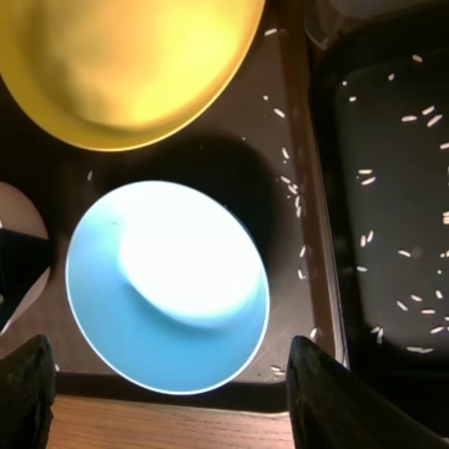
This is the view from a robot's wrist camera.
Query: Is the yellow plate located at <117, 67> closer to the image's left edge than to its right edge?
Result: yes
Query: Which half of the frame is the better place to drop a tool that must not touch the part of the yellow plate located at <117, 67>, left or right?
Result: right
